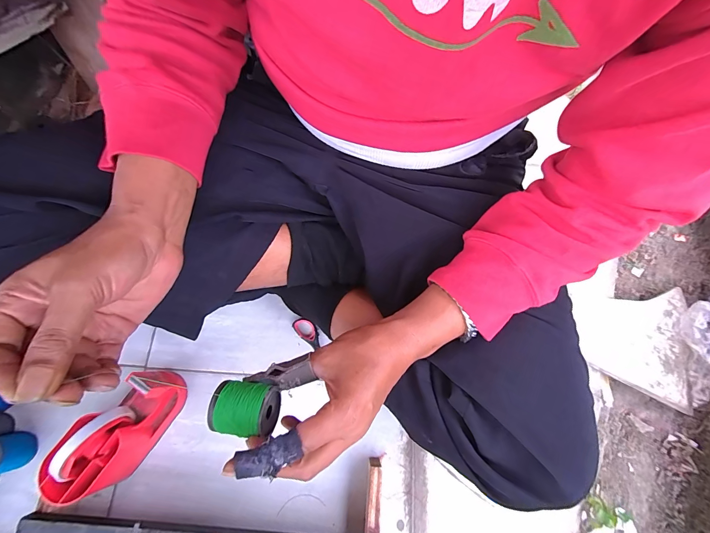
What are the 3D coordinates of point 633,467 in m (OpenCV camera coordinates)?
(0.419, 0.302, 0.484)

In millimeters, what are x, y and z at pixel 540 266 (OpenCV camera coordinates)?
(171, 0, 298)

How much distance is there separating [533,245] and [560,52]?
152mm

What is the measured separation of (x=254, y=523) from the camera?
41.8cm

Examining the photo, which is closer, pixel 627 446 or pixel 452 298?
pixel 452 298

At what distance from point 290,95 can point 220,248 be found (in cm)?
18.4

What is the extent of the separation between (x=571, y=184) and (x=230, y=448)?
20.28 inches

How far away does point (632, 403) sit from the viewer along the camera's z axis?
510mm

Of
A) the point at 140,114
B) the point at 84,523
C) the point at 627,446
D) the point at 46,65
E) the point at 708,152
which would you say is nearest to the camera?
the point at 708,152

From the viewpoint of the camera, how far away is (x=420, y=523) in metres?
0.42

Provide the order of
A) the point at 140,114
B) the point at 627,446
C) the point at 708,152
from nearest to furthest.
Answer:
the point at 708,152, the point at 140,114, the point at 627,446

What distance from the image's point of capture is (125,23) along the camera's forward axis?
0.29 meters

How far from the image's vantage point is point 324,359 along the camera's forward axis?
11.65 inches

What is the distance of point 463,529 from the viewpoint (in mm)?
427

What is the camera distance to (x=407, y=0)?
0.639 feet

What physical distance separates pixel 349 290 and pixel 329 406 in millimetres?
188

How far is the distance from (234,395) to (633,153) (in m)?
0.37

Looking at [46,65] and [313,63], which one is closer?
[313,63]

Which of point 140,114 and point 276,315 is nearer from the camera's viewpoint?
point 140,114

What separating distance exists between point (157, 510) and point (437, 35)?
1.940 feet

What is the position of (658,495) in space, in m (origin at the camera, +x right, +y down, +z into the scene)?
(0.449, 0.338, 0.476)

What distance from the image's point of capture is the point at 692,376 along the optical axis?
0.50 m

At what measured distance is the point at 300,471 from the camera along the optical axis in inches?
9.90
